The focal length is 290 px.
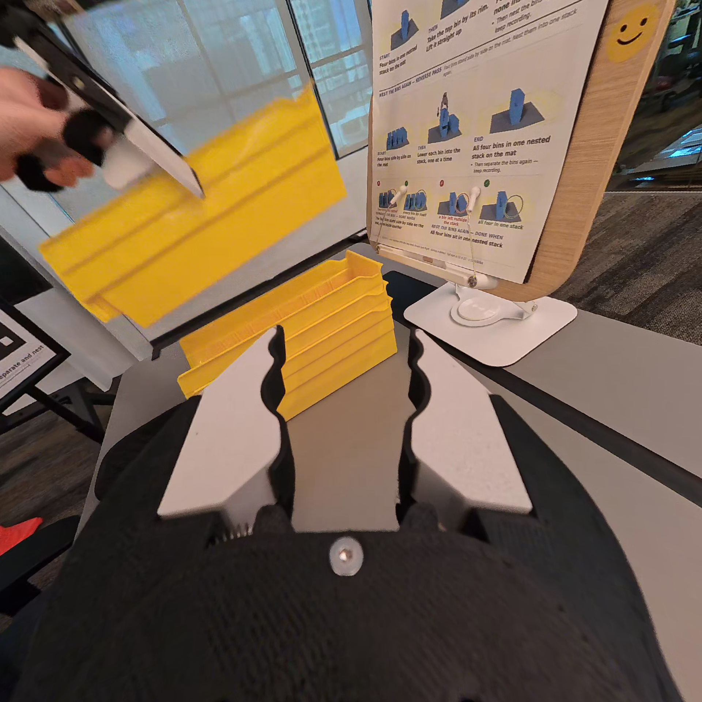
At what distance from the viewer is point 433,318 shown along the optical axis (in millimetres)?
507

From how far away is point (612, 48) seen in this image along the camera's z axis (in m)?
0.192

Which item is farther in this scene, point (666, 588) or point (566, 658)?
point (666, 588)

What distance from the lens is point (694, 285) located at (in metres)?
1.282

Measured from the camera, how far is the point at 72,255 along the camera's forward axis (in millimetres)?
254

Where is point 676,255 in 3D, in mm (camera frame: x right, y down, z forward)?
(1611, -474, 1456)

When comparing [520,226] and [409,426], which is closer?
[409,426]

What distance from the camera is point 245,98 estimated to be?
241.7 centimetres

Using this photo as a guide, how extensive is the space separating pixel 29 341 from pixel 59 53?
0.903 meters

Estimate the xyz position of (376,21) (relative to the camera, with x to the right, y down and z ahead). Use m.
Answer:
(0.031, -0.405, 0.362)

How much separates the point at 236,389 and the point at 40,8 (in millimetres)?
356

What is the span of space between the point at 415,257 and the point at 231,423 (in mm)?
373

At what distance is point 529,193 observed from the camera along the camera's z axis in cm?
25.6

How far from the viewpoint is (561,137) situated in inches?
8.87

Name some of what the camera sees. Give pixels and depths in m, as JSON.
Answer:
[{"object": "wooden instruction board stand", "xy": [607, 159], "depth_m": 0.208}, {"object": "grey table", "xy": [592, 387], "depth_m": 0.328}]

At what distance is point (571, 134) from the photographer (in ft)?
0.724

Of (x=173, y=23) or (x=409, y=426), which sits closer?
(x=409, y=426)

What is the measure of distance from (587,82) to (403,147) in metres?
0.214
